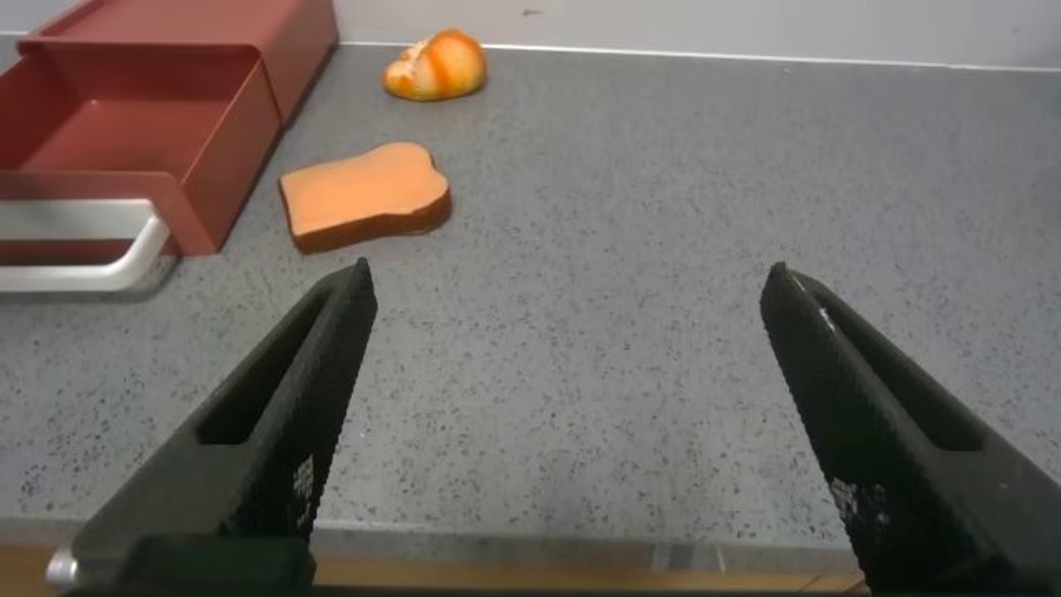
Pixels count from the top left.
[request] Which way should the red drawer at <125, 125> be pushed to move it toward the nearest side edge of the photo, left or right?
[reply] left
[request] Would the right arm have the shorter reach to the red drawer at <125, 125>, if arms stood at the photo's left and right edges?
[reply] no
